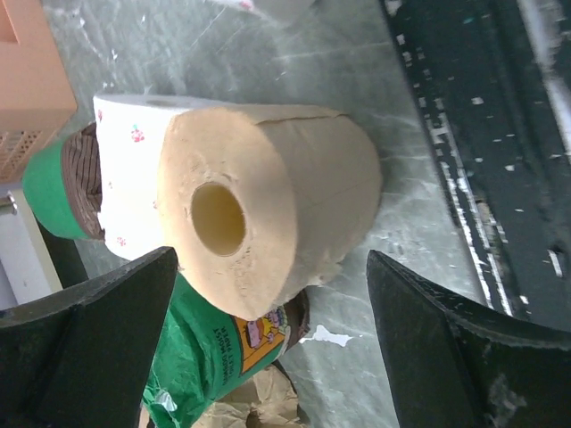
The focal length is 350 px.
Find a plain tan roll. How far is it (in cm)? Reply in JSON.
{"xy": [270, 187], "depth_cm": 15.8}
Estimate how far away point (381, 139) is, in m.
0.231
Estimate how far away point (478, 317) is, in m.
0.076
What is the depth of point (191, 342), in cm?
21.2
